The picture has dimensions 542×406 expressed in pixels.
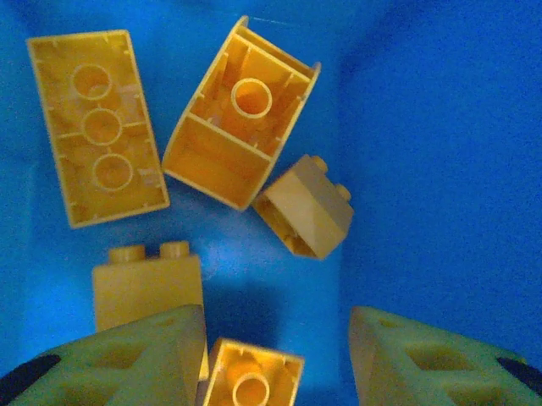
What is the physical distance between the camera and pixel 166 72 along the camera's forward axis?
138mm

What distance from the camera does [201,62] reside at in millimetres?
142

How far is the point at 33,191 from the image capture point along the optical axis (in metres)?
0.123

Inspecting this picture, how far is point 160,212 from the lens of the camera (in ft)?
0.435

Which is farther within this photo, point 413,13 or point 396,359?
point 413,13

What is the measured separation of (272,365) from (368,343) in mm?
60

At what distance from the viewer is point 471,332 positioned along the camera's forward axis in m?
0.083

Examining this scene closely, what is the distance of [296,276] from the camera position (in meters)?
0.143

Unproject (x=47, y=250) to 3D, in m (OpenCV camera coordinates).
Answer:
(-0.084, 0.018, 0.122)

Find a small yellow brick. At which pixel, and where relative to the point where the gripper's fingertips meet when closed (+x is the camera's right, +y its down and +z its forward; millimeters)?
[251, 378], offset (-8, 28, 23)

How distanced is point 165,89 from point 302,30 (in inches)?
2.72

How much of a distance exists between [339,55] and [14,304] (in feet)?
0.558

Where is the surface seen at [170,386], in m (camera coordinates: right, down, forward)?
(-0.020, 0.037, 0.066)

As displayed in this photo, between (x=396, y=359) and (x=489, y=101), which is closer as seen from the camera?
(x=396, y=359)

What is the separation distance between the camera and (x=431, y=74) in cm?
10.5

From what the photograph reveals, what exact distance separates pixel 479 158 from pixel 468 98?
0.018m

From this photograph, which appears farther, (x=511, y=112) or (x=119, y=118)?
(x=119, y=118)

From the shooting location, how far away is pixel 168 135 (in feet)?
0.448

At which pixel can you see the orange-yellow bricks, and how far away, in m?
[241, 113], 0.108 m
